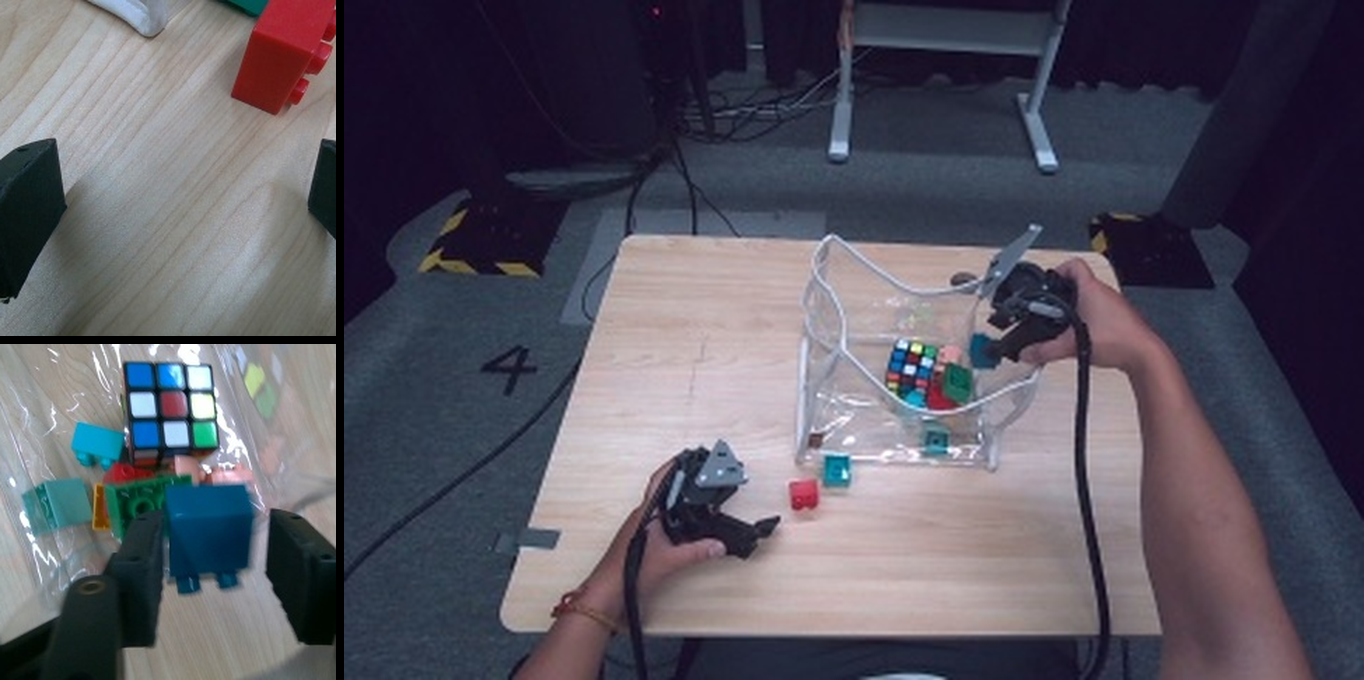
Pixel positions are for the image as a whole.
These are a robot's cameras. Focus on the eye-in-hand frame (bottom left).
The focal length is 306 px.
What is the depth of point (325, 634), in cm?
7.3
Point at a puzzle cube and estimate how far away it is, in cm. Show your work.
Position in the image: (171, 408)
Edges: (167, 363), (175, 454)
Apparent size = sqrt((175 - 167)**2 + (454 - 363)**2) = 91 px
True size ~ 5.6 cm
Distance from the camera = focal length * true size / apparent size = 306 * 5.6 / 91 = 18.8 cm
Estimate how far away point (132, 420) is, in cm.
18.1
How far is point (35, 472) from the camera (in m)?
0.221
